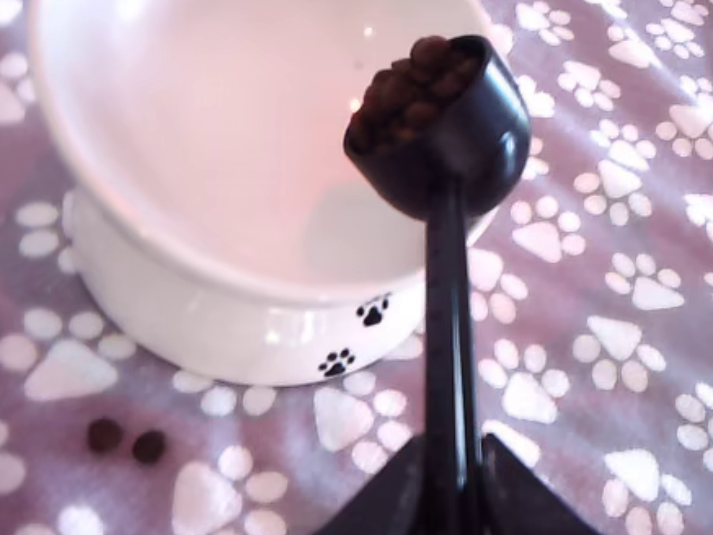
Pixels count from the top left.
> The food bowl near [222, 111] or the spoon near [441, 142], which one's closer? Return JSON.
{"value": "spoon"}
> Pixel [356, 242] closer than the counter near [628, 307]? Return JSON.
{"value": true}
> Is distance camera to pixel [343, 358] smaller than 60 cm? Return JSON.
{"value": true}
> What's the depth of pixel [245, 165] in this frame, in cm? Return JSON.
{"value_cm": 21.9}
> What is the direct line distance between the spoon near [441, 142] and the food bowl near [222, 111], in cm? Return JSON.
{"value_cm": 8.2}
> Can you tell how far pixel [217, 349] is from the camera, in cm? Return JSON.
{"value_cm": 21.3}
> Which one is deeper in the image, pixel [700, 353] or pixel [400, 403]? Return JSON.
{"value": "pixel [700, 353]"}
